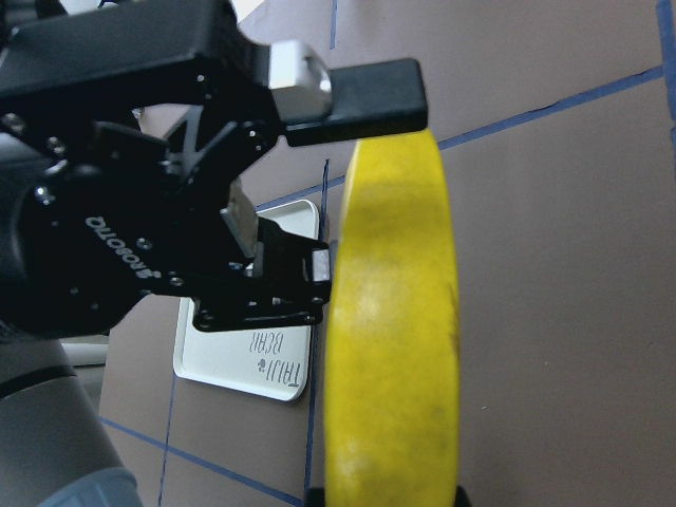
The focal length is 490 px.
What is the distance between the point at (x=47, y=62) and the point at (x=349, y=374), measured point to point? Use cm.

11.1cm

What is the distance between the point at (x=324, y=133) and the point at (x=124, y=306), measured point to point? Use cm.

12.8cm

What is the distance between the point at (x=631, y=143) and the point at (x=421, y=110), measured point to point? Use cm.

32.2cm

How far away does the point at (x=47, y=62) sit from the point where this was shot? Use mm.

122mm

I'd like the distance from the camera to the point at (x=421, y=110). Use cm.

12.9cm

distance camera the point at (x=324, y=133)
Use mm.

134mm

